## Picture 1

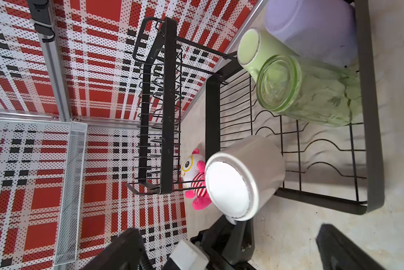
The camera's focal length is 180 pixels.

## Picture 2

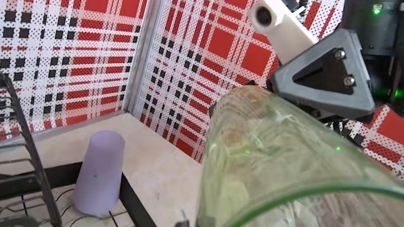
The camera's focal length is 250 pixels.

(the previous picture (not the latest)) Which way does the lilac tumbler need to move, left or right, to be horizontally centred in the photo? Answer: left
